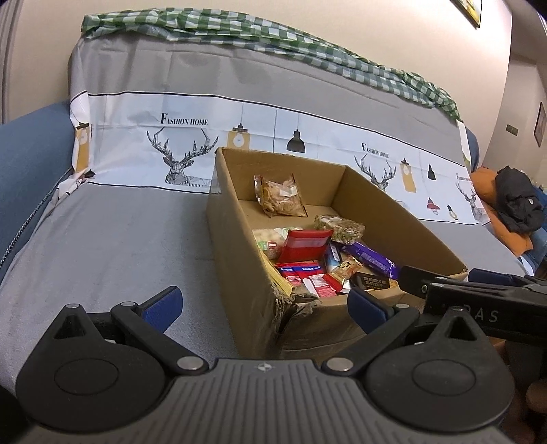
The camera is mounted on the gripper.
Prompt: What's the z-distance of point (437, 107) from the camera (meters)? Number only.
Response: 0.888

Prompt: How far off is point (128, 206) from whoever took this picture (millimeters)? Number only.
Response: 429

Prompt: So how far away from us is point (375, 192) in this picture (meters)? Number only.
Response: 0.442

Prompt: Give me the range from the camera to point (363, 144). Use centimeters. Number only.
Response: 76.7

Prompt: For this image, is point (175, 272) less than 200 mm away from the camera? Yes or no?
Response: No

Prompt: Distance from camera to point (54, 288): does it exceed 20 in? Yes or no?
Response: No

